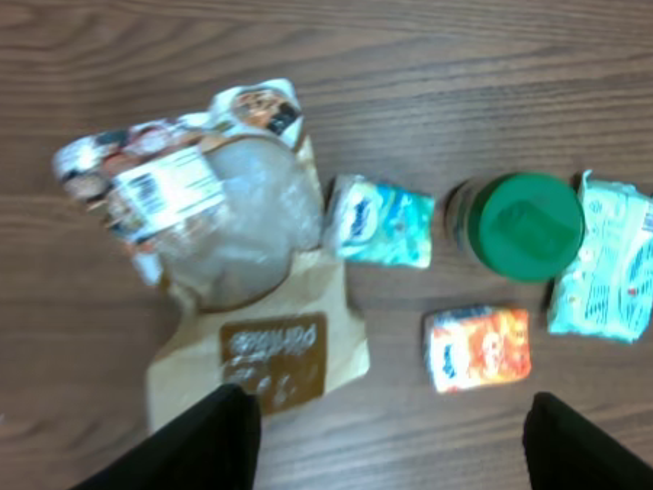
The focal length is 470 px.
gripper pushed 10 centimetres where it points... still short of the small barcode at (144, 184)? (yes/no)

Yes

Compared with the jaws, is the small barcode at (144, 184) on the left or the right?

Left

